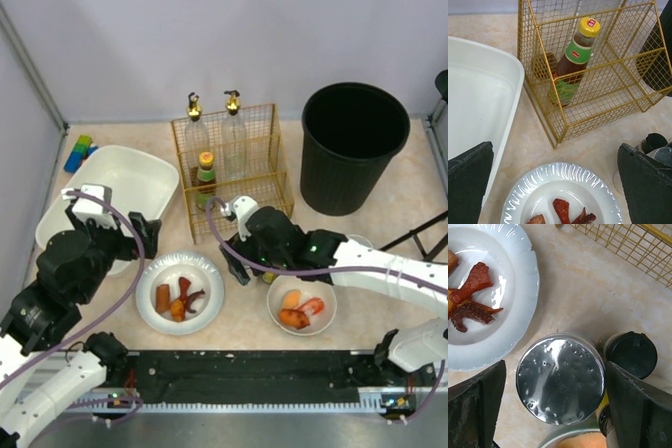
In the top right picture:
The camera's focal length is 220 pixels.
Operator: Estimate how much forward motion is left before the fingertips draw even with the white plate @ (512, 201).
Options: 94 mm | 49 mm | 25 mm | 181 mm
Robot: 49 mm
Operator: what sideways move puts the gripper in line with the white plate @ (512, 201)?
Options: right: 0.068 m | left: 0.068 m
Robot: left: 0.068 m
